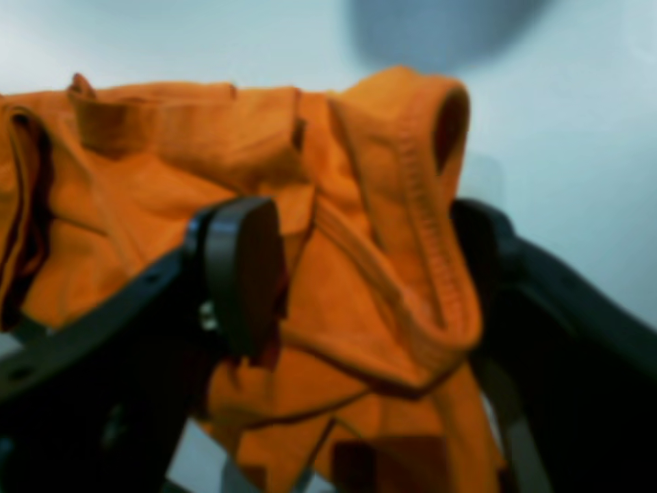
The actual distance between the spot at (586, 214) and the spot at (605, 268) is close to 1.6 cm.
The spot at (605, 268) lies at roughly 9.7 cm from the camera.
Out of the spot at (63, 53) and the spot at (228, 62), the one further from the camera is the spot at (63, 53).
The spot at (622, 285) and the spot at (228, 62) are 17.0 cm apart.
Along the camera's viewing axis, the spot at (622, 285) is 9.6 cm out.
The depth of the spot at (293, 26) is 15.1 cm.
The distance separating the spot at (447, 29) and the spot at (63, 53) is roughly 23.0 cm.
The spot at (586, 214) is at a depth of 9.9 cm.
